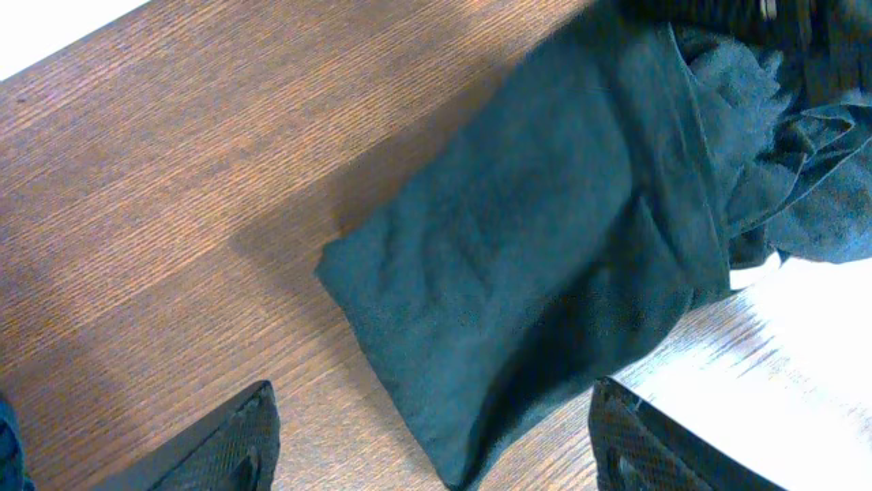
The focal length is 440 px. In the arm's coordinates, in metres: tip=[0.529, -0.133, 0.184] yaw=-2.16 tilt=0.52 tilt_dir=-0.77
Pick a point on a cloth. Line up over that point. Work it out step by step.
Cloth: pixel (519, 277)
Where the gripper would land: (407, 320)
Error right in the picture ≈ 0.068 m
Error up in the picture ≈ 0.025 m
Picture right, in the arm's axes = (cos(yaw), sin(yaw)) = (cos(-2.16), sin(-2.16)) = (-0.556, -0.831)
Picture up, in the arm's axes = (-sin(yaw), cos(yaw)) = (0.831, -0.556)
Move = error right · picture right + error up · picture up = 0.068 · (-0.556, -0.831) + 0.025 · (0.831, -0.556) = (-0.017, -0.070) m
New position = tip + move = (0.529, -0.133) + (-0.017, -0.070) = (0.512, -0.203) m
Length of the move = √((-0.017)² + (-0.070)²) = 0.072 m
Already lined up (within 0.02 m)? 0.072 ≥ 0.02, so no
